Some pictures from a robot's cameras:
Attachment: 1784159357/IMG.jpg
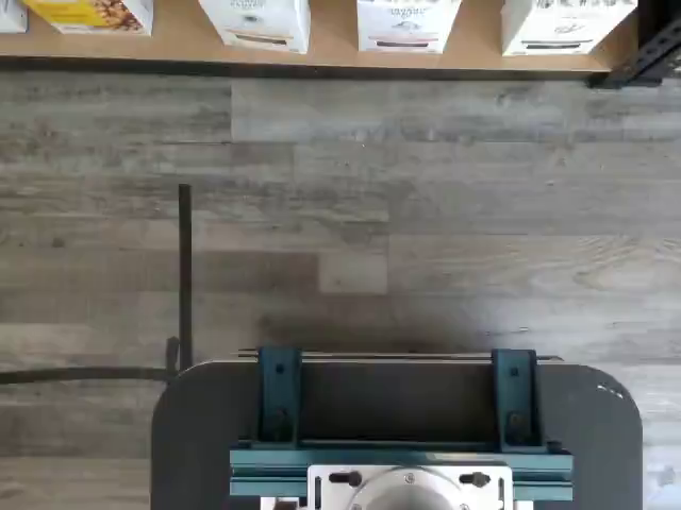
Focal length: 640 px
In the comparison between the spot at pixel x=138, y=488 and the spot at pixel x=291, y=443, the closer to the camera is the spot at pixel x=291, y=443.
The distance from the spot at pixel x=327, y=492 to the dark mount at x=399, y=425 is 12.0 cm.
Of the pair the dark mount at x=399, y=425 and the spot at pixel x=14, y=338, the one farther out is the spot at pixel x=14, y=338.
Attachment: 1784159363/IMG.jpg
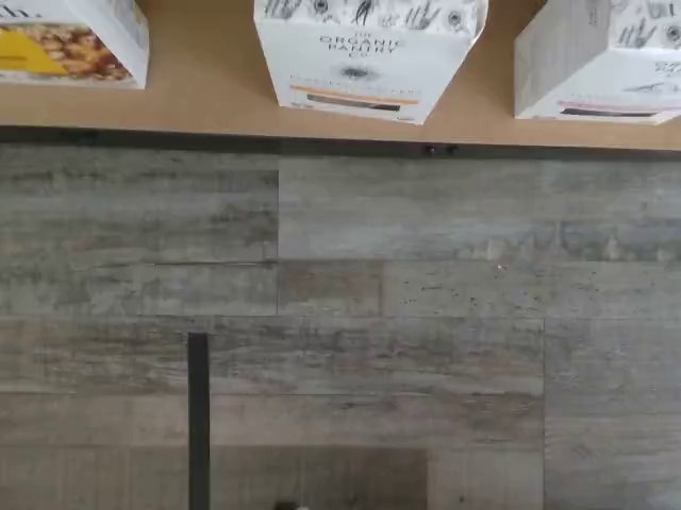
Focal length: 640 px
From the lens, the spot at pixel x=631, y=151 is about 60.1 cm away.
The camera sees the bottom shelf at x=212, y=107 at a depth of 52.1 cm.
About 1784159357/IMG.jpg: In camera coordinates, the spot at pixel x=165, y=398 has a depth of 67.4 cm.
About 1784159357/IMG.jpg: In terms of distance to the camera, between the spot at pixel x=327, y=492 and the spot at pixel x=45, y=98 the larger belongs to the spot at pixel x=45, y=98.
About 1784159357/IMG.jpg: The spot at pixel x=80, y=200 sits 100.5 cm from the camera.
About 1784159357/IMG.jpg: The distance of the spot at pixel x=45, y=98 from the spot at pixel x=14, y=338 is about 37.7 cm.
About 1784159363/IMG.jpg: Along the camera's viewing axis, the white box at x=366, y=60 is 38.7 cm out.
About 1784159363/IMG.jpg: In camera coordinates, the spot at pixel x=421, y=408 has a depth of 59.3 cm.
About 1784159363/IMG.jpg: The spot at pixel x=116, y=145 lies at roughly 58.8 cm from the camera.
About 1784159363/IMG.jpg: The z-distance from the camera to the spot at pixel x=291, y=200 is 59.5 cm.
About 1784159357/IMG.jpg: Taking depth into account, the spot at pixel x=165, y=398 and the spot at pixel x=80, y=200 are 46.8 cm apart.
